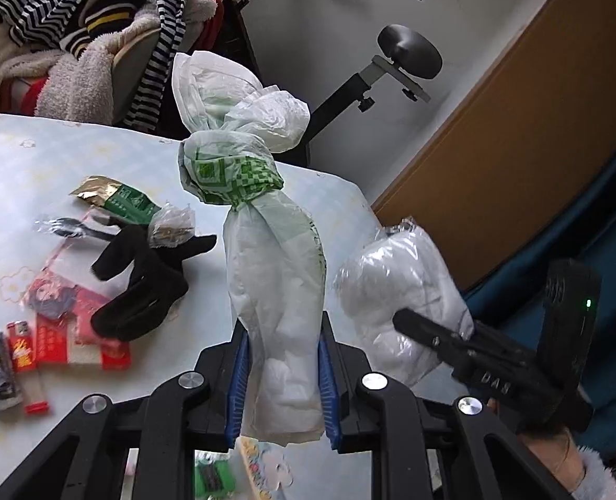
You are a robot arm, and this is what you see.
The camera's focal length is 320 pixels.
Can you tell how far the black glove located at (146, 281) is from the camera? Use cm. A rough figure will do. 24 centimeters
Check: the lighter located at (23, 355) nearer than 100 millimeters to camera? no
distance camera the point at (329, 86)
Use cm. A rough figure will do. 109 centimeters
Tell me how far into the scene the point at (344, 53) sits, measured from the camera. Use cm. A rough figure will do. 100 centimeters
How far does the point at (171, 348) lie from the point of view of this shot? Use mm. 276 millimeters
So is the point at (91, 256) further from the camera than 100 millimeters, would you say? yes
